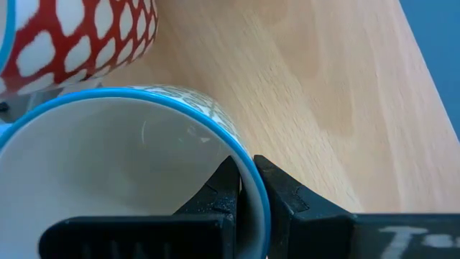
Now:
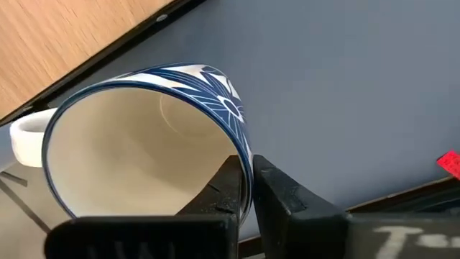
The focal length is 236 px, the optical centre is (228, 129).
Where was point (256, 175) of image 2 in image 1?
on the gripper
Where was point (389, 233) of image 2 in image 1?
on the gripper
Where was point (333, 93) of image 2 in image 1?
out of view
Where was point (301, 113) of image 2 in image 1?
out of view
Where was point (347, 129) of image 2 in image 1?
out of view
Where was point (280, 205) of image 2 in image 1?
on the gripper
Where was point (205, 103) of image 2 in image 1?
moved
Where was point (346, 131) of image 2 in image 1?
out of view
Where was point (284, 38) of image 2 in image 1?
out of view
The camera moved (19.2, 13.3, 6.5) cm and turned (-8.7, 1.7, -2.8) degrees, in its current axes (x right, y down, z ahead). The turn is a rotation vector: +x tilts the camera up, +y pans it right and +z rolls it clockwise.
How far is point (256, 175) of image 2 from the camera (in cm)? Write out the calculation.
In image 1: it moves with the camera, so can't triangulate
Depth: about 9.0 cm
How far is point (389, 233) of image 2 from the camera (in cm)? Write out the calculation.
In image 1: it moves with the camera, so can't triangulate
Depth: about 3.6 cm
